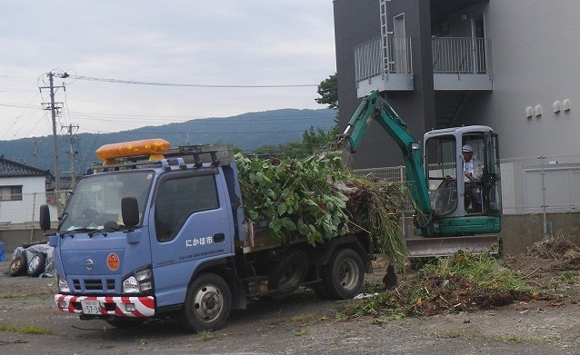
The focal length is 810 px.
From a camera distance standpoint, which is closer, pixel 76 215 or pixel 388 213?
pixel 76 215

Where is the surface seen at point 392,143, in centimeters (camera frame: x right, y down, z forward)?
(353, -116, 2783)

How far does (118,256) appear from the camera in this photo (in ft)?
35.1

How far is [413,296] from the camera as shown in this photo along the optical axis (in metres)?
12.0

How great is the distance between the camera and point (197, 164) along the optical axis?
38.2 ft

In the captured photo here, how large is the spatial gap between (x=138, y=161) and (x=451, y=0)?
17.4 meters

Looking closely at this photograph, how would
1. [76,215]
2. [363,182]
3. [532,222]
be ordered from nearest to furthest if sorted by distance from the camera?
[76,215] < [363,182] < [532,222]

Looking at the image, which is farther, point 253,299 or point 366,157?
point 366,157

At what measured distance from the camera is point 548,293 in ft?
40.4

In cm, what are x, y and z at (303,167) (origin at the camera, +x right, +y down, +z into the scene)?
(21, -16, 1287)

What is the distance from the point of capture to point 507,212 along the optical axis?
68.2 feet

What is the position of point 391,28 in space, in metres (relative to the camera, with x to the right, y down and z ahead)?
(3.45, -5.08, 27.47)

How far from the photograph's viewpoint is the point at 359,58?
2806cm

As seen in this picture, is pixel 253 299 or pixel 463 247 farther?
pixel 463 247

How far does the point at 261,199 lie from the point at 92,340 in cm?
323

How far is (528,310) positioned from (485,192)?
593 centimetres

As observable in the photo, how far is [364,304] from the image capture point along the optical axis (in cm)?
1207

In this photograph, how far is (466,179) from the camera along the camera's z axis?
16.8 metres

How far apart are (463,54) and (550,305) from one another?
16689mm

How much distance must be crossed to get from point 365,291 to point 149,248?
16.5 ft

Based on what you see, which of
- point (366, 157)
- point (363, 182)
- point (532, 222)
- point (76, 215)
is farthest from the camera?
point (366, 157)

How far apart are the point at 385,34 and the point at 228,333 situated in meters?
16.9

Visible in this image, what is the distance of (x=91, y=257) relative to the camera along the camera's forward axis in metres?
11.0
